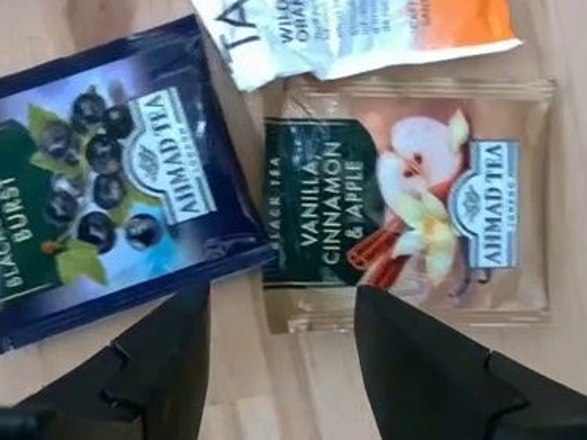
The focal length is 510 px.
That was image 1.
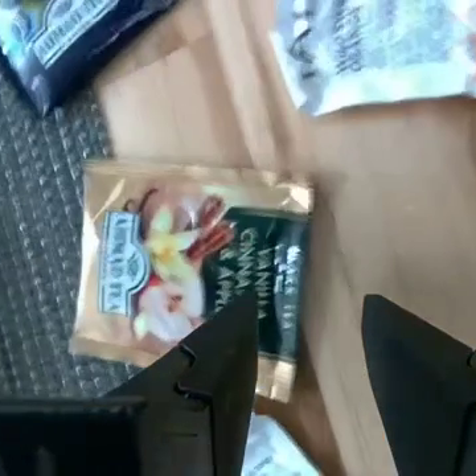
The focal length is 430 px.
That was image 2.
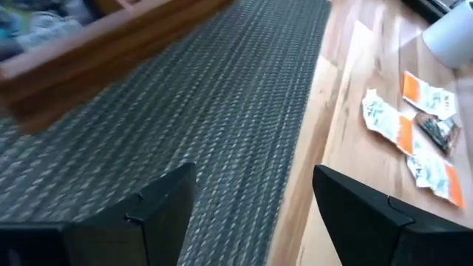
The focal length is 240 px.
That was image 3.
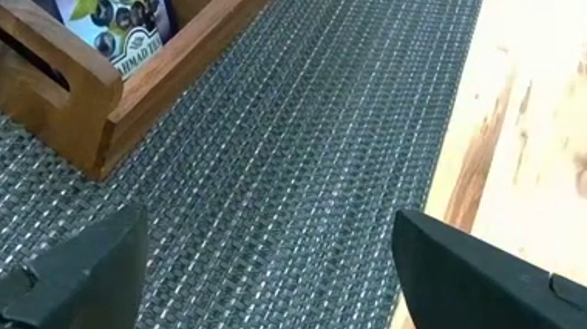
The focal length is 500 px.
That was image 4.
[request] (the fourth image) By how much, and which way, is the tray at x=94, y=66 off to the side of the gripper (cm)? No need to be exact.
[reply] Estimate: 5 centimeters to the left.
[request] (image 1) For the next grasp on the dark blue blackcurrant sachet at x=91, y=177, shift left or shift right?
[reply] It's left for the dark blue blackcurrant sachet at x=91, y=177.
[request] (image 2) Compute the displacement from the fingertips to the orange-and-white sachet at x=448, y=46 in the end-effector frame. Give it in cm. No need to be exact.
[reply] It's 3 centimeters to the right, 6 centimeters up and 2 centimeters forward.
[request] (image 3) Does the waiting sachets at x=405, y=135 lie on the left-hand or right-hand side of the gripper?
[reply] Right, as far as I can tell.
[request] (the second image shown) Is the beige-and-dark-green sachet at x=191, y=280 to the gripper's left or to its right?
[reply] I'd say left.
